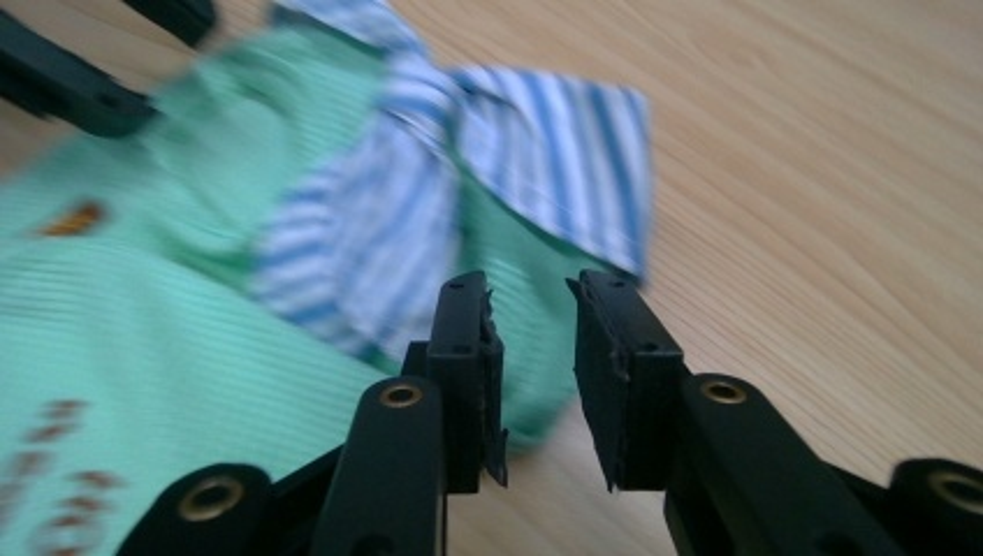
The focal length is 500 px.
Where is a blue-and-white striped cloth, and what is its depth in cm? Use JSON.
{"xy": [395, 253], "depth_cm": 12.0}
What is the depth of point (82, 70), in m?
0.122
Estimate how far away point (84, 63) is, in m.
0.123
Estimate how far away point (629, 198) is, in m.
0.141
